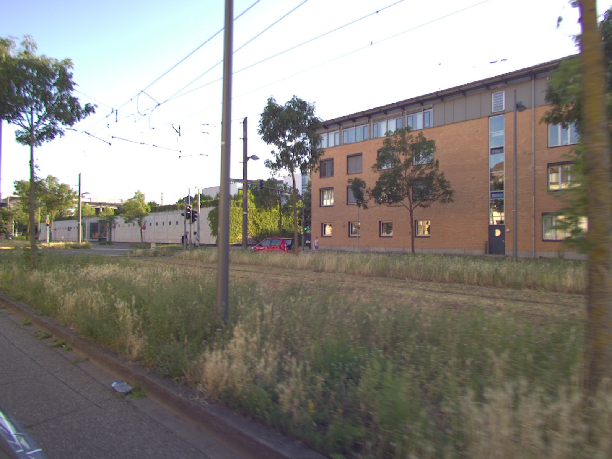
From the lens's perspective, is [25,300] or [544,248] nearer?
[25,300]

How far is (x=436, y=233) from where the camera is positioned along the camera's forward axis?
3348cm

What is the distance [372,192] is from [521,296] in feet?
67.8

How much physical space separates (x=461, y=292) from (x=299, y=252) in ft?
36.4

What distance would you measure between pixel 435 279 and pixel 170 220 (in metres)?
60.2

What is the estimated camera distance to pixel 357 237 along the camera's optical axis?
39084mm

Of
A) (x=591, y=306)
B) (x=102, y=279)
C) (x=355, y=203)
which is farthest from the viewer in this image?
(x=355, y=203)

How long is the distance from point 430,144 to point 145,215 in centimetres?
4513

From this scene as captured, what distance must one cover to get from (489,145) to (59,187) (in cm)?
4965

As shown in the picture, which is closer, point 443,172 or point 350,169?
point 443,172

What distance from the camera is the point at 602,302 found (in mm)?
7436

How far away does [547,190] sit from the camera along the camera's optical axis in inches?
1101

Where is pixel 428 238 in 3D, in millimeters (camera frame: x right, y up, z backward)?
(10909, -808, -33918)

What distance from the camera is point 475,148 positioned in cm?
3134

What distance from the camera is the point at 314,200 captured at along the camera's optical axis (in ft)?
141

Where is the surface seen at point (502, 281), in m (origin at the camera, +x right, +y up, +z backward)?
(5.43, -1.40, -10.57)

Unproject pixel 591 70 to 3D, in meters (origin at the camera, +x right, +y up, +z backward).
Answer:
(1.77, 0.96, -2.37)

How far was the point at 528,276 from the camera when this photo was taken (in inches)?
412

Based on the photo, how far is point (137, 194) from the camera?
190ft

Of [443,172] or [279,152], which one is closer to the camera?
[279,152]

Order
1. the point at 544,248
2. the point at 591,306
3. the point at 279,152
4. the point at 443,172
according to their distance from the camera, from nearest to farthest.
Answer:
the point at 591,306
the point at 279,152
the point at 544,248
the point at 443,172

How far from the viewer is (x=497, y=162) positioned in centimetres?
3239

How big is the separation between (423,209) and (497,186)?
622cm
